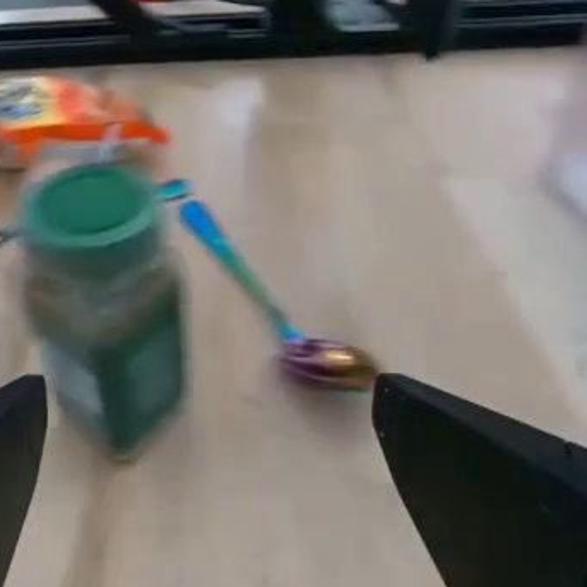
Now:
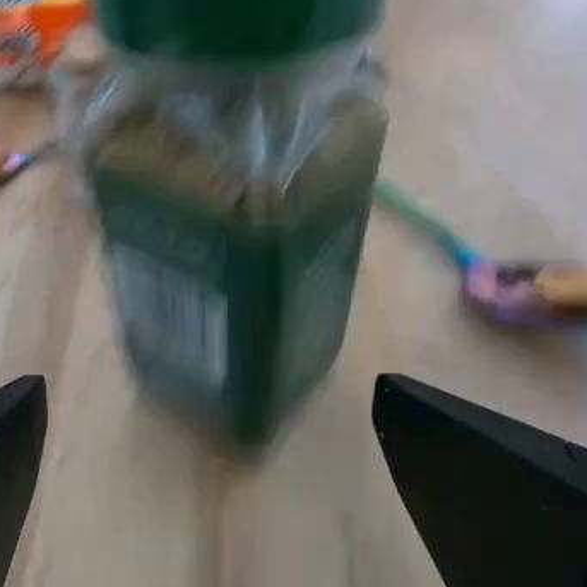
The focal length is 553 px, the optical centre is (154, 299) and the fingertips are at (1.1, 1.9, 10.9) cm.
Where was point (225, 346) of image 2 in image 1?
[98, 397]
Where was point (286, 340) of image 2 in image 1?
[130, 394]
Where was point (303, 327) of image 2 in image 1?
[146, 386]
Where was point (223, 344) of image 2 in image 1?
[97, 396]
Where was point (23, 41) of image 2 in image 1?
[5, 145]
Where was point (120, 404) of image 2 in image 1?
[54, 421]
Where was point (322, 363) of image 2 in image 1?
[164, 404]
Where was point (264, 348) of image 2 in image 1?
[120, 398]
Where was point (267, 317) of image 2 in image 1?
[118, 383]
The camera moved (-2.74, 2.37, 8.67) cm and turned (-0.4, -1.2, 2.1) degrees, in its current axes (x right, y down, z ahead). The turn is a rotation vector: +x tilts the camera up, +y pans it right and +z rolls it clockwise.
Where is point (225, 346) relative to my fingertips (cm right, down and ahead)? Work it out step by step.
In image 1: (98, 397)
Lens distortion: small
Without the rotation = (98, 397) rotated by (0.4, 1.2, -2.1) degrees = (113, 395)
Shift in x = 113 − 225 = -112 px
Pixels from centre = 113 − 154 = -41 px
Depth = (focal length × move right − pixels from centre × move ahead) ÷ shift = (553 × (-2.74) − (-41) × 8.67) ÷ (-112) = (-1515.22 − (-355.47)) ÷ (-112) = -1159.75 ÷ (-112) = 10.4 cm
Right of the camera = (x − centre x) × depth ÷ focal length = (225 − 154) × 10.4 ÷ 553 = 1.3 cm
Down from the camera = (y − centre y) × depth ÷ focal length = (346 − 299) × 10.4 ÷ 553 = 0.9 cm
Offset = (right, down, depth) − fingertips = (1.3, 0.9, 10.4) − (1.1, 1.9, 10.9) = (0.2, -1.0, -0.5) cm
Between the fingers? maybe
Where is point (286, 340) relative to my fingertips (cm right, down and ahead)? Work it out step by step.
In image 1: (130, 394)
Lens distortion: small
Without the rotation = (130, 394) rotated by (0.4, 1.2, -2.1) degrees = (145, 391)
Shift in x = 145 − 286 = -141 px
Pixels from centre = 145 − 154 = -9 px
Depth = (focal length × move right − pixels from centre × move ahead) ÷ shift = (553 × (-2.74) − (-9) × 8.67) ÷ (-141) = (-1515.22 − (-78.03)) ÷ (-141) = -1437.19 ÷ (-141) = 10.2 cm
Right of the camera = (x − centre x) × depth ÷ focal length = (286 − 154) × 10.2 ÷ 553 = 2.4 cm
Down from the camera = (y − centre y) × depth ÷ focal length = (340 − 299) × 10.2 ÷ 553 = 0.8 cm
Offset = (right, down, depth) − fingertips = (2.4, 0.8, 10.2) − (1.1, 1.9, 10.9) = (1.3, -1.1, -0.7) cm
Between the fingers? maybe
